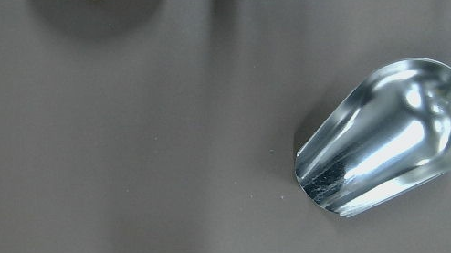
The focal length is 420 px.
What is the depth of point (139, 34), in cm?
38.9
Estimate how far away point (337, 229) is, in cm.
36.7
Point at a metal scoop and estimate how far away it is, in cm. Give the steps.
Location: (406, 125)
Edges: (377, 70), (427, 180)
Apparent span = √((427 - 377)² + (180 - 70)²) = 121 px
True span ≈ 9.8 cm
Distance = focal length · true span / apparent span = 420 · 9.8 / 121 = 34.0 cm
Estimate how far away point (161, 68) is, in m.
0.386
